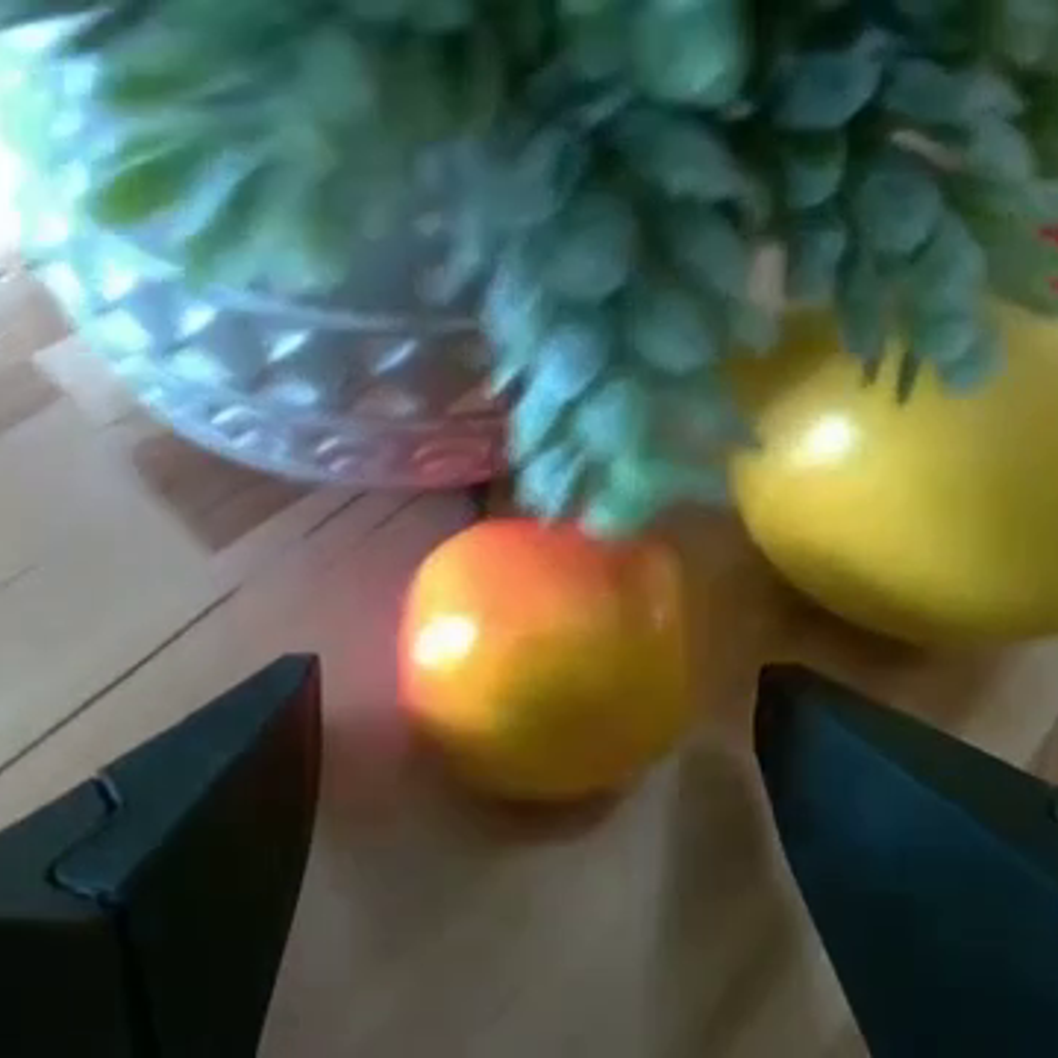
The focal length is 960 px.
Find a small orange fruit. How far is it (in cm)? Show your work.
Pixel: (539, 653)
Endpoints: (398, 659), (695, 659)
Size in the image = 695 - 398 = 297 px
Physical size ≈ 3.2 cm
Depth = focal length × physical size / size in the image = 960 × 3.2 / 297 = 10.3 cm
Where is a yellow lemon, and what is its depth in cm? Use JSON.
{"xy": [988, 483], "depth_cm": 10.0}
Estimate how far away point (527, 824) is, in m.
0.11
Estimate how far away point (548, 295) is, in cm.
6.7
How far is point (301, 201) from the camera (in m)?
0.07
